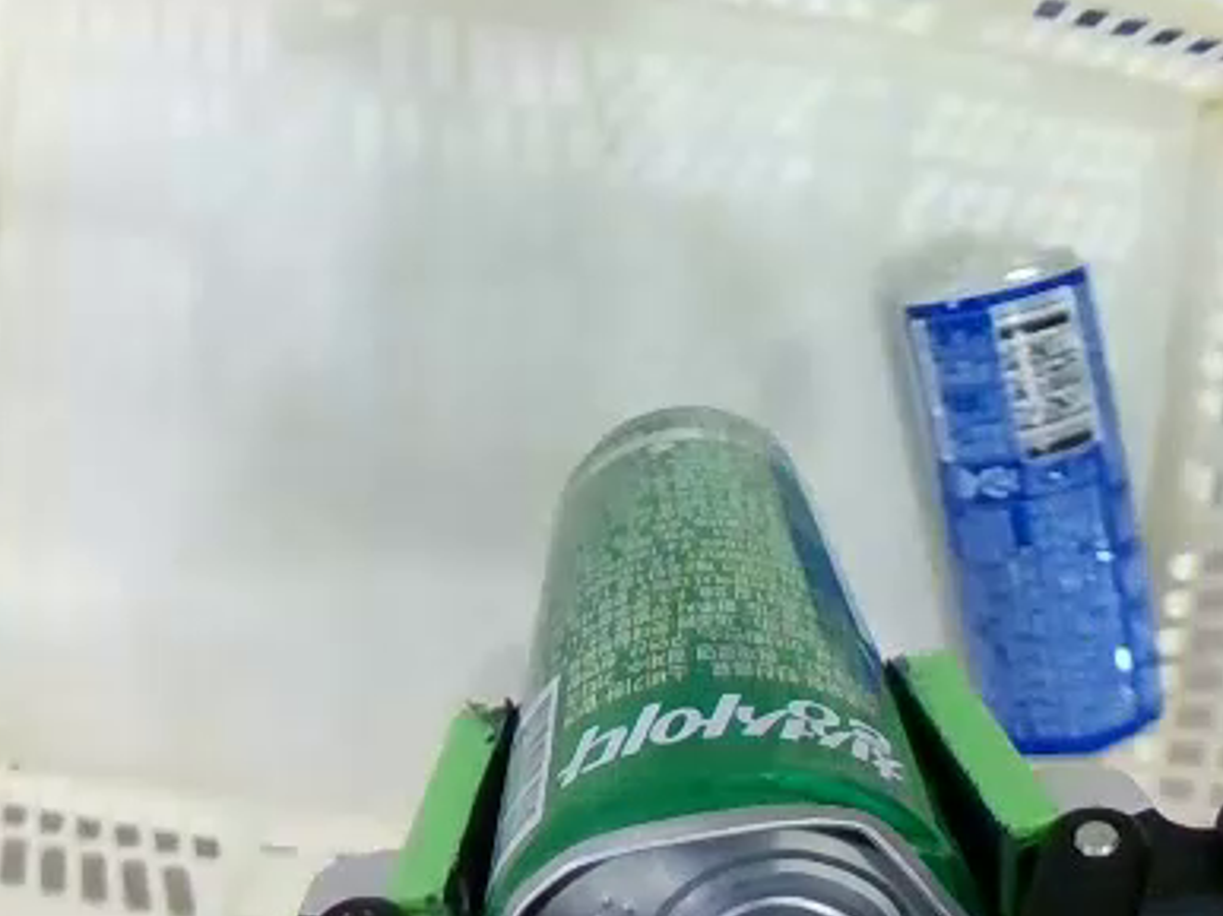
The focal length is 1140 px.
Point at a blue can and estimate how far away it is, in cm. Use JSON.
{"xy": [1012, 388], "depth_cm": 27.6}
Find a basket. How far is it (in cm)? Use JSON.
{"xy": [286, 52], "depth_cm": 27.9}
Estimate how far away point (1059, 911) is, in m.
0.09
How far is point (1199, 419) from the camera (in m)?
0.32
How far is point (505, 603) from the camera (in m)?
0.31
